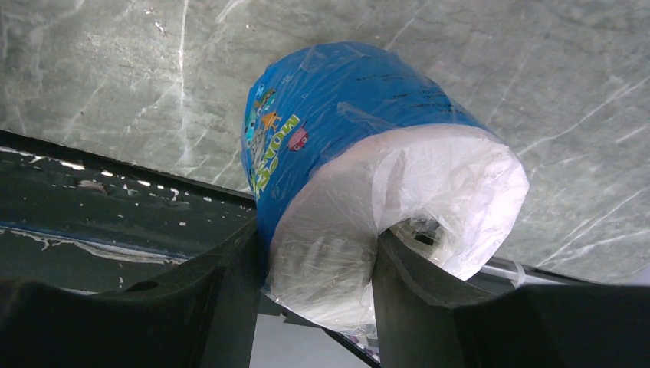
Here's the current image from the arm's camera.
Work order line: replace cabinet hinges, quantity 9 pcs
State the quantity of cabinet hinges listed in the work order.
9 pcs
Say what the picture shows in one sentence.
A dark gripper is grasping a plastic-wrapped white roll with blue packaging over a gray veined surface.
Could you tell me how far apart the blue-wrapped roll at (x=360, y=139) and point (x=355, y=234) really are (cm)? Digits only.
3.3
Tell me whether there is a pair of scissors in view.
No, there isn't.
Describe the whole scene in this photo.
Two dark gripper fingers reach in from the bottom and hold a white roll in blue plastic packaging with colorful printing. Behind it is a gray, marble-like surface with pale veins. A dark, worn edge with chipped paint runs along the lower part of the view.
